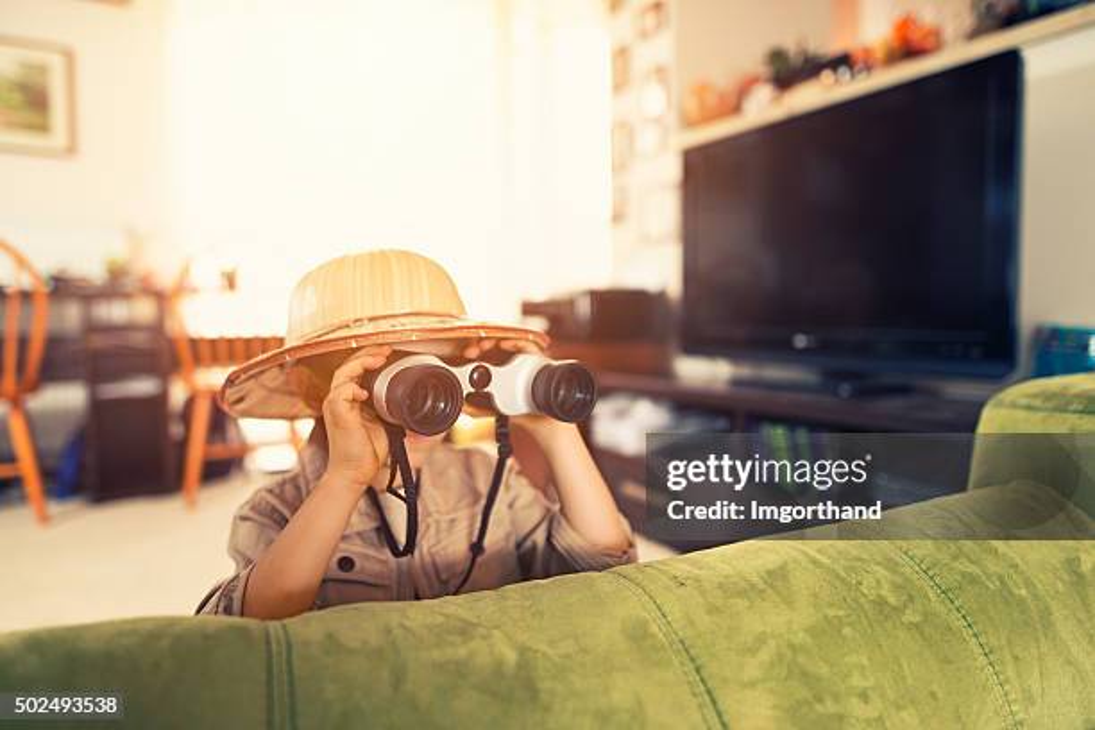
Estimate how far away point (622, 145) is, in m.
3.473
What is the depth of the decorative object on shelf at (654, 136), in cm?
325.6
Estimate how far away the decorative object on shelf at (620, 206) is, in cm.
348.4
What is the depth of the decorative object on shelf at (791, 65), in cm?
251.6
